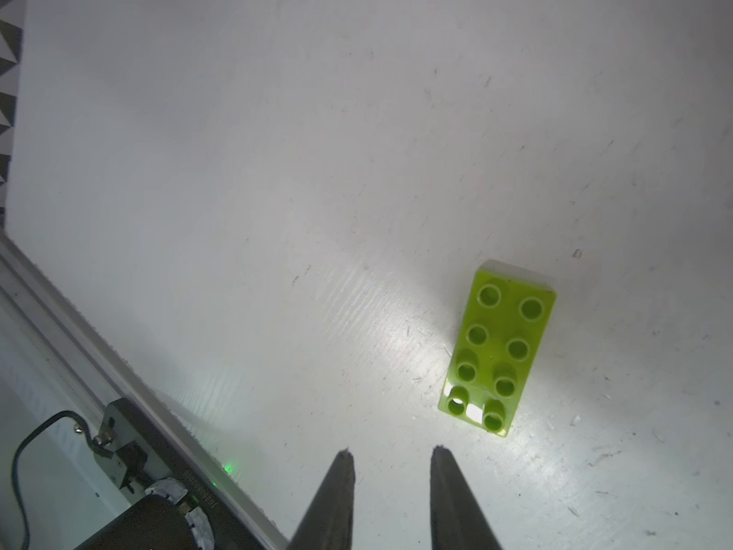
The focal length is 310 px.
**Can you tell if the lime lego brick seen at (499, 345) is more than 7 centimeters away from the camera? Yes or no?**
Yes

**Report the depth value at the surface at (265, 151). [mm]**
158 millimeters

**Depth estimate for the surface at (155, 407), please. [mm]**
219 millimeters

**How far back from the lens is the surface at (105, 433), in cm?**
22.2 centimeters

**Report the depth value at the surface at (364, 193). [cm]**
14.5 centimeters

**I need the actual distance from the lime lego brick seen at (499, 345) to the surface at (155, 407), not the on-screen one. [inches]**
9.3 inches

